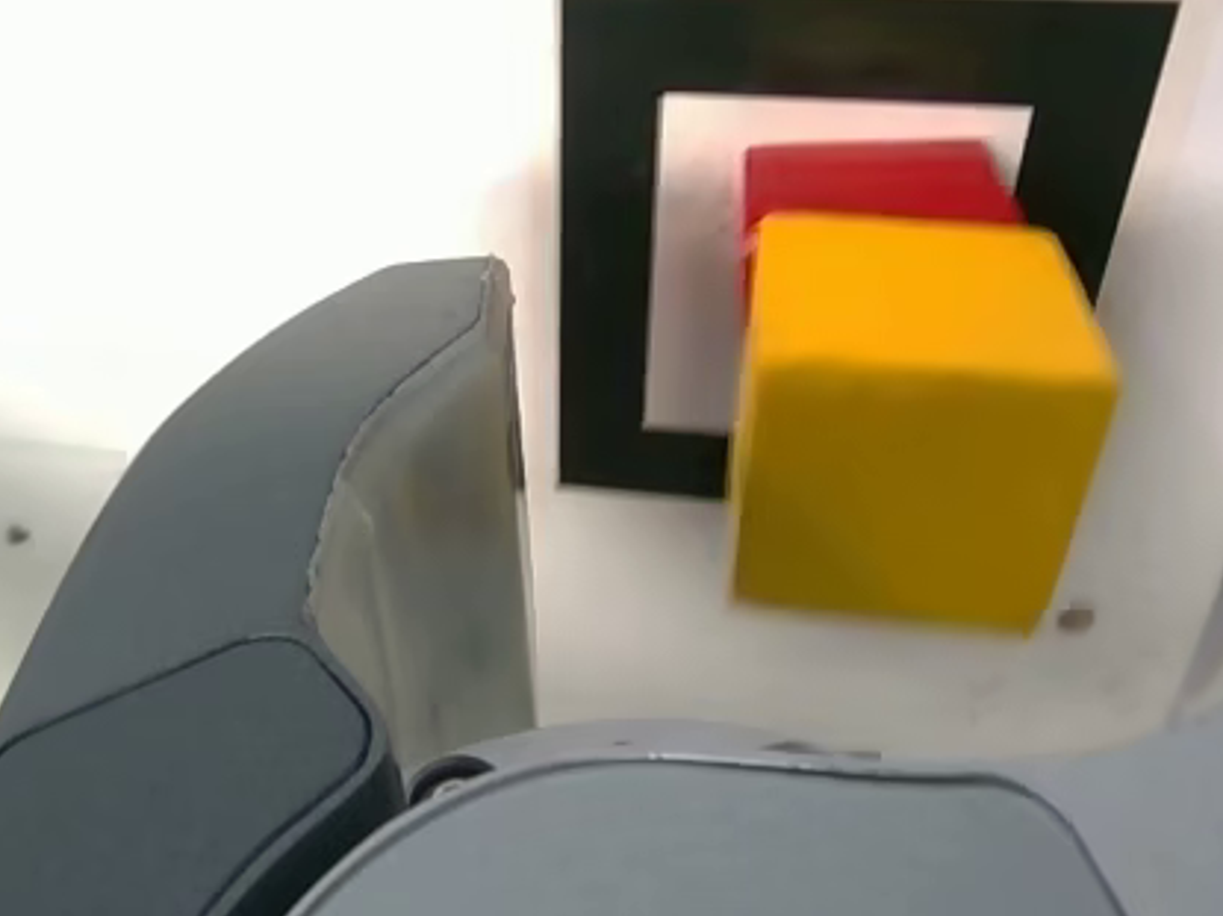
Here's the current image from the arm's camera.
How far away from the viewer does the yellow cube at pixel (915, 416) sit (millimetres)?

It's about 136 mm away.

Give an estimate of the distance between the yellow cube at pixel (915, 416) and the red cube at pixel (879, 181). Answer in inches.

roughly 2.5 in

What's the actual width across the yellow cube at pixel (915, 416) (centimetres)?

About 4.2 cm.

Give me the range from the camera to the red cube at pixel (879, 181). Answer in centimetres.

The red cube at pixel (879, 181) sits about 18.7 cm away.

